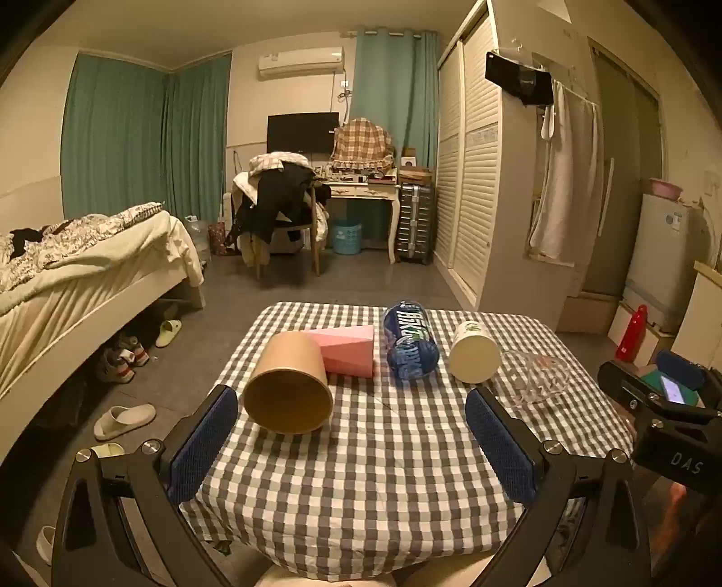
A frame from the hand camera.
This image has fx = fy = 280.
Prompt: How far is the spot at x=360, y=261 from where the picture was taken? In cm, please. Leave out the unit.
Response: 246.2

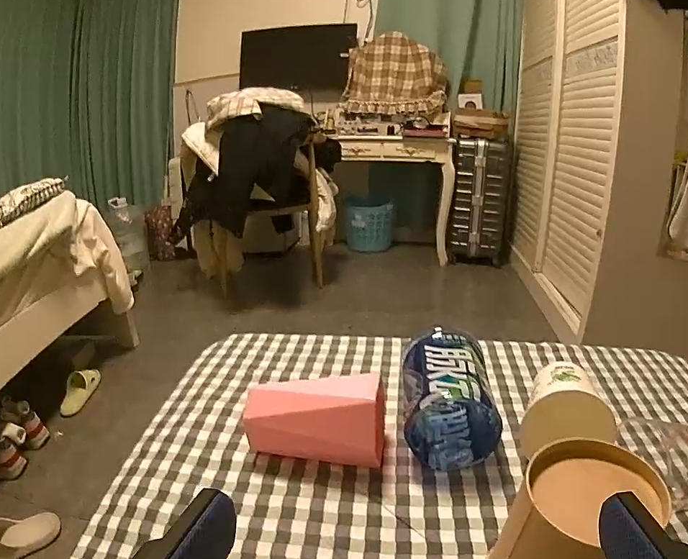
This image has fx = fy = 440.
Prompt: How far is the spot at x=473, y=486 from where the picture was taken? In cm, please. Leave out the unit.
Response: 26.4

